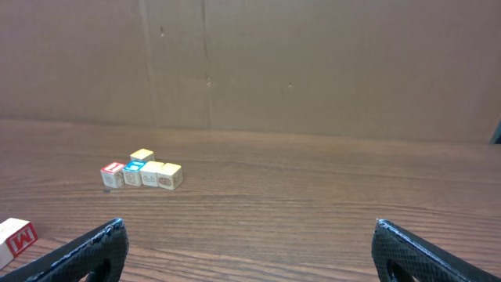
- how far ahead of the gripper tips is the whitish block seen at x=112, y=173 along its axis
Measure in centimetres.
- Looks like 27.8 centimetres.
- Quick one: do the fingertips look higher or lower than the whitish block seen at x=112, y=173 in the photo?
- The fingertips are lower in the photo.
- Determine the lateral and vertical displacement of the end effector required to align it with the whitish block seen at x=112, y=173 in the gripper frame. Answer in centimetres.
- Move 22.3 centimetres to the left and 14.9 centimetres down.
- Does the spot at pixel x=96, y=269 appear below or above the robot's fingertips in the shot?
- The spot at pixel x=96, y=269 appears below the robot's fingertips in the shot.
